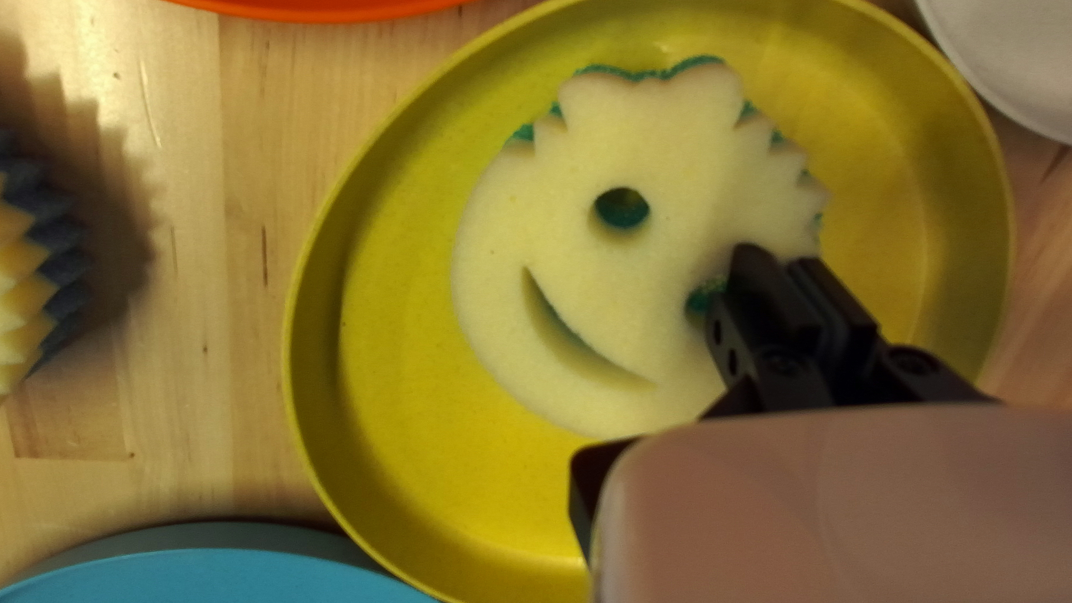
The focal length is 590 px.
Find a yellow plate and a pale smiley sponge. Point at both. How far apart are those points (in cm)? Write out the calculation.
Yellow plate: at (391, 448), depth ≈ 22.5 cm
Pale smiley sponge: at (625, 302), depth ≈ 15.5 cm
Offset across the image ≈ 9.6 cm
Depth offset = 22.5 − 15.5 = 7.0 cm
Total distance = √(offset across the image² + depth offset²) = √(9.6² + 7.0²) = 11.9 cm
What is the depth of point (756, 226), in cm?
14.7
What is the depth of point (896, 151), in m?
0.20
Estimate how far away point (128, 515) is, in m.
0.22
